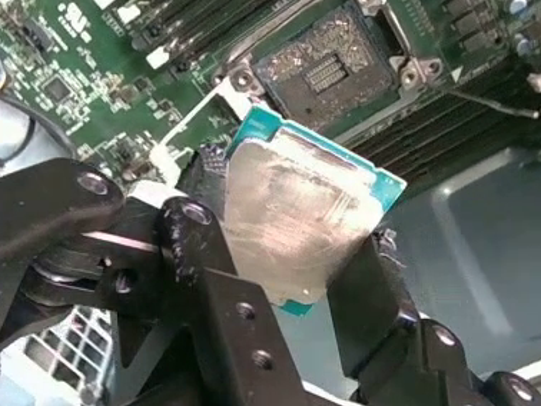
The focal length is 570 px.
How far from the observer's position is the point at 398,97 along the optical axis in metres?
0.304

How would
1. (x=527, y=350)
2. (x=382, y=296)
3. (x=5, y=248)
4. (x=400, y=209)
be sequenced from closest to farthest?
(x=5, y=248)
(x=382, y=296)
(x=527, y=350)
(x=400, y=209)

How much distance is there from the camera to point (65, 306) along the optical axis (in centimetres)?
9.8

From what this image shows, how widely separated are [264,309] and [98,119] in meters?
0.247

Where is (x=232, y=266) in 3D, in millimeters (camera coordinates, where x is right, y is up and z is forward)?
(-7, -12, 102)

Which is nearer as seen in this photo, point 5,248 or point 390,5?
point 5,248

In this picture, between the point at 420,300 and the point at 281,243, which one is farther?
the point at 420,300

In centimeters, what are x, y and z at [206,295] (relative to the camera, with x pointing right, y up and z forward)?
(-1.0, -1.4, 8.7)

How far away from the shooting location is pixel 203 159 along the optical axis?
0.134m

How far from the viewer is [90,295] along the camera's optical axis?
101 mm

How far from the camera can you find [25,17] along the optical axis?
28.3 centimetres

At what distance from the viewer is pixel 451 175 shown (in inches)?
12.92

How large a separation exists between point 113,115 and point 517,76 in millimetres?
210

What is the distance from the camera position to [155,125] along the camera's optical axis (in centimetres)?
31.2

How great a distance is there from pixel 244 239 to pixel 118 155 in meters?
0.193

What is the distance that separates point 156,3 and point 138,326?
20.7 centimetres

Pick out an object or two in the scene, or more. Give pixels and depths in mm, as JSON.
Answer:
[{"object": "cpu", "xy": [301, 215], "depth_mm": 146}]

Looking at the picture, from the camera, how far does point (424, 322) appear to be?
12.3 cm
